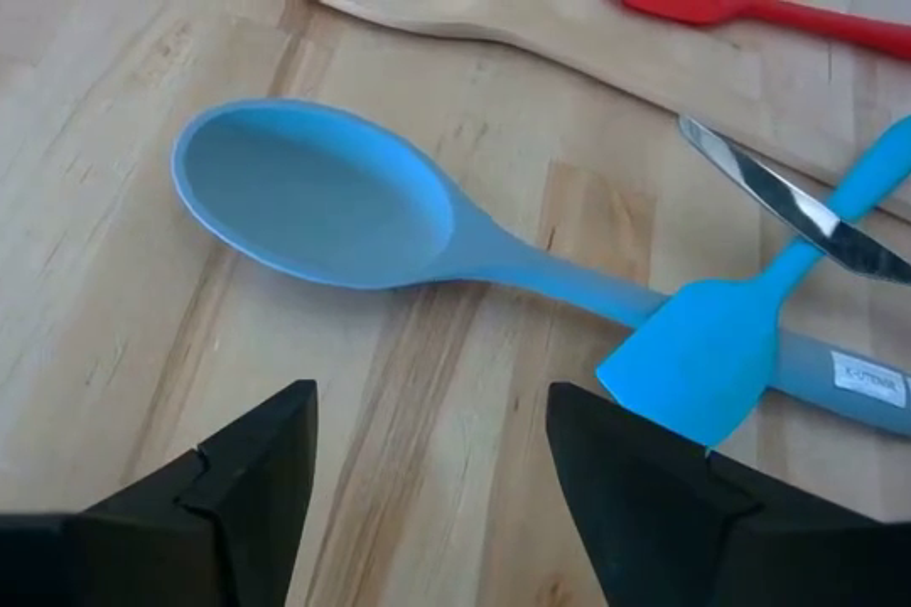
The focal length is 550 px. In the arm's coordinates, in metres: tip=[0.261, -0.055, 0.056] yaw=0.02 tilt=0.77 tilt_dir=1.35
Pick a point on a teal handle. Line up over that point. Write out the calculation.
Teal handle: at (884, 166)
Spot straight below the gripper: (381, 443)
Gap right in the picture ≈ 0.191 m
Gap up in the picture ≈ 0.105 m
Picture right, in the arm's axes = (cos(yaw), sin(yaw)) = (cos(0.02), sin(0.02)) = (1.000, 0.020)
Picture up, in the arm's axes = (-sin(yaw), cos(yaw)) = (-0.020, 1.000)
Move = gap right × picture right + gap up × picture up = 0.191 × (1.000, 0.020) + 0.105 × (-0.020, 1.000) = (0.189, 0.109) m
Target = tip + move = (0.261, -0.055) + (0.189, 0.109) = (0.450, 0.054) m
Distance to move = √(0.189² + 0.109²) = 0.218 m
Lined up before the move (within 0.02 m)? 0.218 ≥ 0.02, so no
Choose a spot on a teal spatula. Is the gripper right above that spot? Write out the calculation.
Teal spatula: at (687, 373)
Spot straight below the gripper: (381, 443)
Gap right in the picture ≈ 0.083 m
Gap up in the picture ≈ 0.017 m
Picture right, in the arm's axes = (cos(yaw), sin(yaw)) = (cos(0.02), sin(0.02)) = (1.000, 0.020)
Picture up, in the arm's axes = (-sin(yaw), cos(yaw)) = (-0.020, 1.000)
Move = gap right × picture right + gap up × picture up = 0.083 × (1.000, 0.020) + 0.017 × (-0.020, 1.000) = (0.083, 0.019) m
Target = tip + move = (0.261, -0.055) + (0.083, 0.019) = (0.344, -0.036) m
Distance to move = √(0.083² + 0.019²) = 0.085 m
Lined up (within 0.02 m)? 0.085 ≥ 0.02, so no
